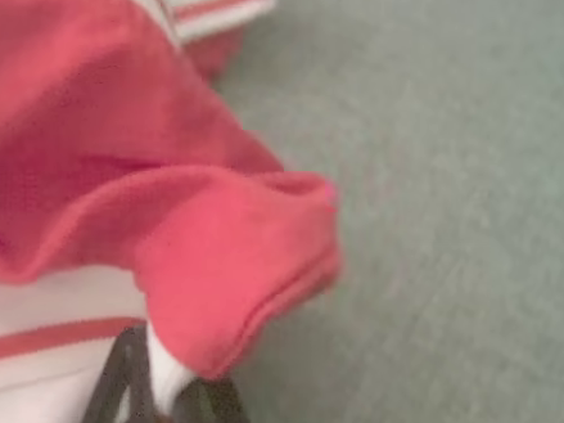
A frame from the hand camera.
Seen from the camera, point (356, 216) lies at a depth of 15.6 cm.
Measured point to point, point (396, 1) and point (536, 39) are 4.8 cm apart.
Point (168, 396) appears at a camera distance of 8.6 cm.
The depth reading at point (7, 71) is 9.6 cm.
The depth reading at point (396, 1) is 24.2 cm.
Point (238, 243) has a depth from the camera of 9.6 cm.
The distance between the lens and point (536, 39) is 23.7 cm.
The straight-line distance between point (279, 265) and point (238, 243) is 0.8 cm.
